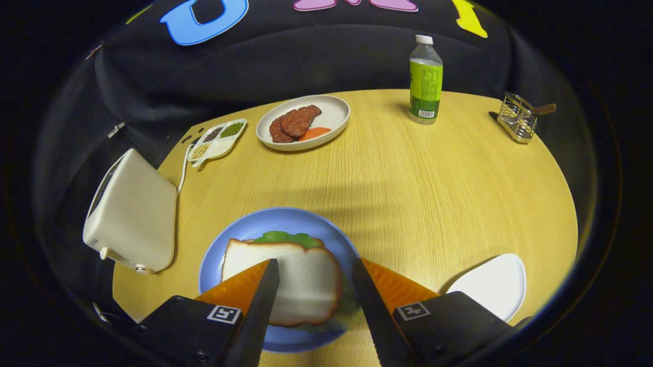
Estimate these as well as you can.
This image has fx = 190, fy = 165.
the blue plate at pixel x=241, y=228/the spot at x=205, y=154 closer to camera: blue plate at pixel x=241, y=228
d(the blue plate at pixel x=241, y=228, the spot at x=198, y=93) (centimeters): 64.8
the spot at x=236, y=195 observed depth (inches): 12.2
